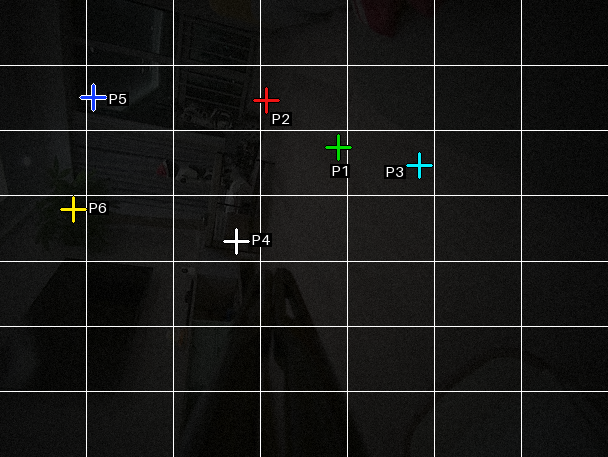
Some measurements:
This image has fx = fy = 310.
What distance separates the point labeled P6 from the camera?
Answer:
2.58 metres
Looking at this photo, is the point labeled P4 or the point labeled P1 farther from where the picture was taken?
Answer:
The point labeled P4
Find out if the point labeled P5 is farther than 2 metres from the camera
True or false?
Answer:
True
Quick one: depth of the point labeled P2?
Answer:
3.31 metres
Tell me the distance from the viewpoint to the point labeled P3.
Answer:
0.82 metres
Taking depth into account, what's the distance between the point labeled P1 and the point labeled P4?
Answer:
1.47 metres
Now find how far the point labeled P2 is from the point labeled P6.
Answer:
2.13 metres
